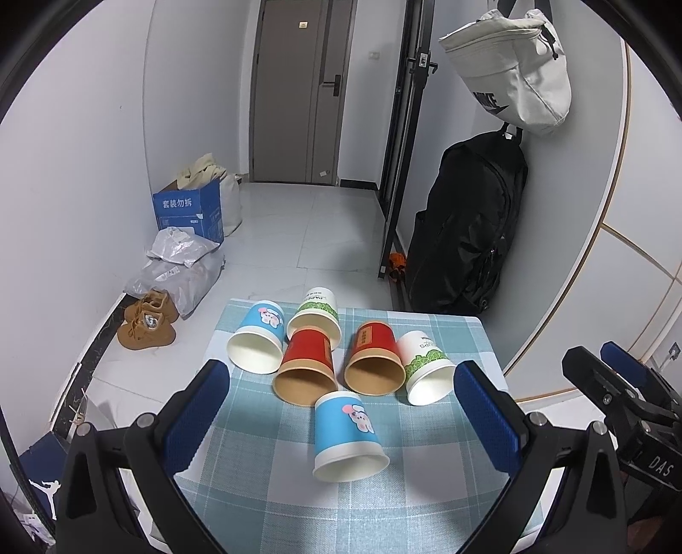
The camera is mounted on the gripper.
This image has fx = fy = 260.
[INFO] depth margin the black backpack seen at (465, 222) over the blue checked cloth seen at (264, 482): 24.5 cm
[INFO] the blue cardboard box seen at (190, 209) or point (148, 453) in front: point (148, 453)
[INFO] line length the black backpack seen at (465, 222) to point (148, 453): 53.3 cm
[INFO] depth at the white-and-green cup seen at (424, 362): 28.6 cm
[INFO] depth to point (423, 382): 31.8 cm
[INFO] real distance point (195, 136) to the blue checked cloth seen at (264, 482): 177.8 cm
